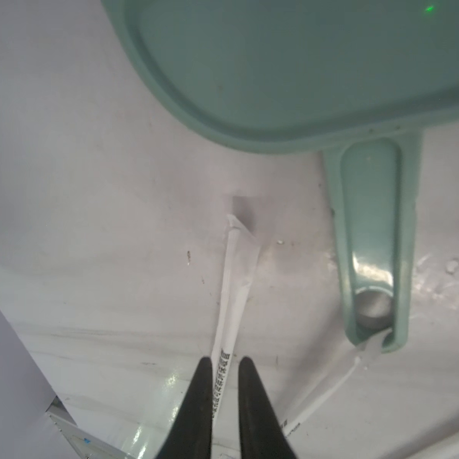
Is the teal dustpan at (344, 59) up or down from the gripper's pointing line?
up
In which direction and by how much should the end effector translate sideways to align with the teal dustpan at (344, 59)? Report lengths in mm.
right: 26 mm
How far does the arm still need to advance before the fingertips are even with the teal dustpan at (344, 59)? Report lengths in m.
0.006 m
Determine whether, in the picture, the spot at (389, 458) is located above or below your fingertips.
below
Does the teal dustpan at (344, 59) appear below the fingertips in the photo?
no
